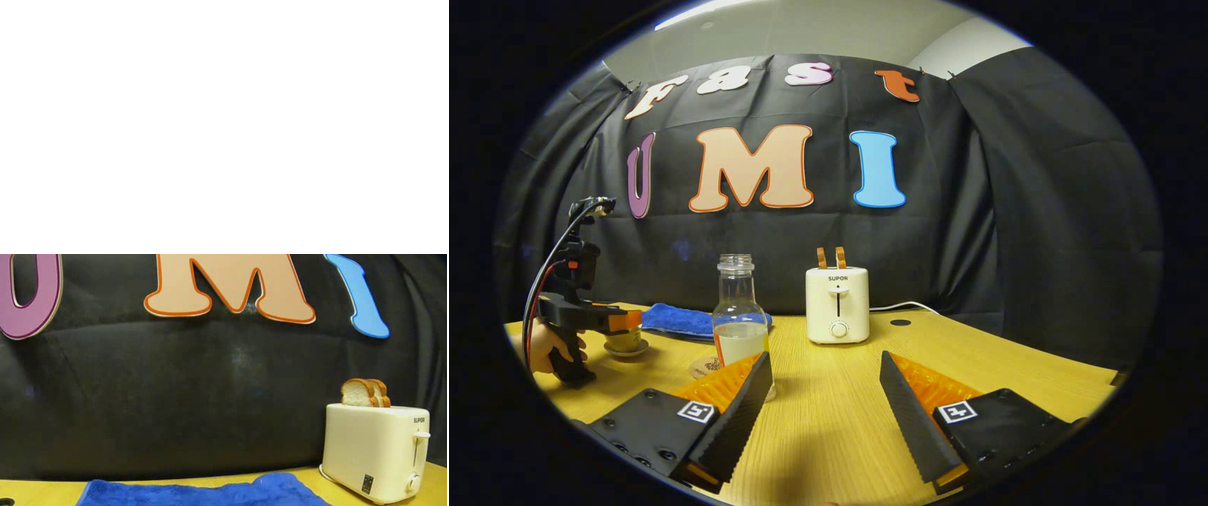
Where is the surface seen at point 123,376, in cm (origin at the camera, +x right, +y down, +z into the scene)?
(-17.4, -1.1, 40.6)

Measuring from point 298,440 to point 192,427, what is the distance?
0.222 m

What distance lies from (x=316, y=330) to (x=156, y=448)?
1.400 feet

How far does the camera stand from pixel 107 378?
1.310 ft

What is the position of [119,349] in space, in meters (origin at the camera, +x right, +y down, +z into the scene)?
(-0.177, -0.067, 0.405)

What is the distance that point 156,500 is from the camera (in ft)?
0.856

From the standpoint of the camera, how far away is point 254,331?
460 mm

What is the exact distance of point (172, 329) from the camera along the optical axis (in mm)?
426

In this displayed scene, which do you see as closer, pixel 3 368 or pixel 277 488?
pixel 277 488

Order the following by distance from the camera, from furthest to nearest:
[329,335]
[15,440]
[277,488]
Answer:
[329,335] → [15,440] → [277,488]

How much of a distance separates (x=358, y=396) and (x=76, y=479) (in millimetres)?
566

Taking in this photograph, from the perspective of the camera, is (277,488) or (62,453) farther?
(62,453)

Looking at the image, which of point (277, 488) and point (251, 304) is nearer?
point (277, 488)

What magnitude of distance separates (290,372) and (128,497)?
1.246 ft

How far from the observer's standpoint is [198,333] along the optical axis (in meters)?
0.437

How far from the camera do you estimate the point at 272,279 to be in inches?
18.53

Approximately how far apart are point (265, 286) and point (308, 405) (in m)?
0.274

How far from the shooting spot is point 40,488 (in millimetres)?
323

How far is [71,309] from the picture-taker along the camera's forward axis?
1.259 ft

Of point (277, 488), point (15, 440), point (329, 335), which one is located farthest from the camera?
point (329, 335)

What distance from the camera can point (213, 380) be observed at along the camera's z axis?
44.1cm

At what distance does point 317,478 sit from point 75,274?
2.128 ft

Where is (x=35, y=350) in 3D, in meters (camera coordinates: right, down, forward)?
(-0.348, -0.089, 0.368)
